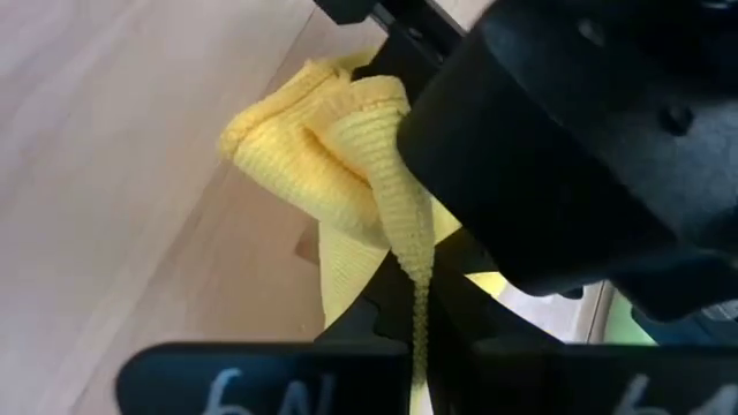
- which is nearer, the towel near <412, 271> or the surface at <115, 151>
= towel near <412, 271>
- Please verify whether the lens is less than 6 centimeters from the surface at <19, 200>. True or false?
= false
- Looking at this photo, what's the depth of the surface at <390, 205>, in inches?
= 4
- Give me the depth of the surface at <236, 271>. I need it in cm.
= 16
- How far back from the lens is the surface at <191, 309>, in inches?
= 6
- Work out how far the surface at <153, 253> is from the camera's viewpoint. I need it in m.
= 0.14
